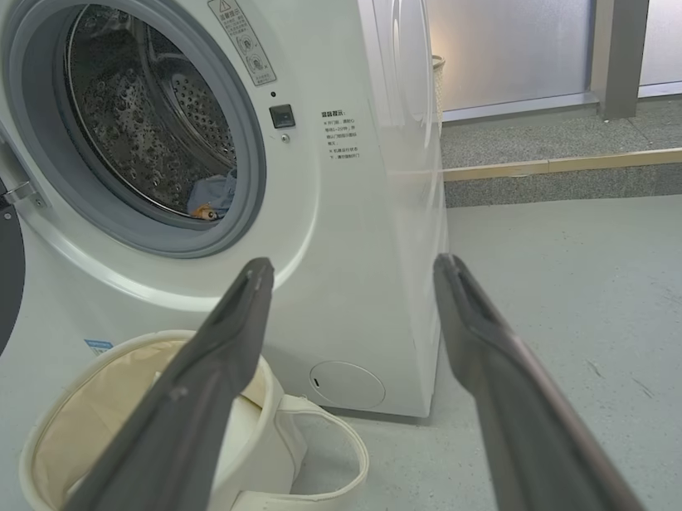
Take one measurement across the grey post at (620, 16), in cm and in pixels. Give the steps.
Physical size ≈ 13.0 cm
Edges: (593, 15), (646, 17)
Size in the image = √((646 − 593)² + (17 − 15)²) = 53 px
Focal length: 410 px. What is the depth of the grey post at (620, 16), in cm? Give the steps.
Distance from the camera = focal length × physical size ÷ size in the image = 410 × 13.0 ÷ 53 = 100.6 cm
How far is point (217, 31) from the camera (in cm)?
39.1
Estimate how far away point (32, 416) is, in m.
0.79
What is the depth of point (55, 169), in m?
0.54
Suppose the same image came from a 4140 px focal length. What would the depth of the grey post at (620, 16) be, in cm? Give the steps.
Distance from the camera = focal length × physical size ÷ size in the image = 4140 × 13.0 ÷ 53 = 1015.5 cm
